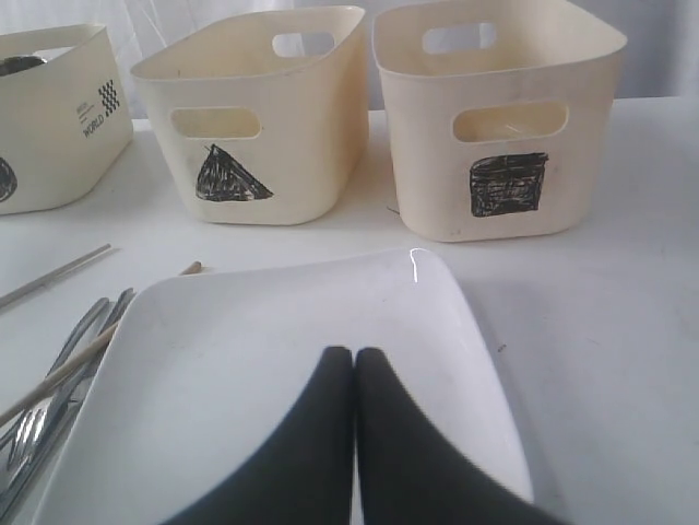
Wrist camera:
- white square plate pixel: column 274, row 350
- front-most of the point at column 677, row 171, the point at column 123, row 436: The point at column 123, row 436.
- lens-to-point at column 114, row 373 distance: 12.3 inches.
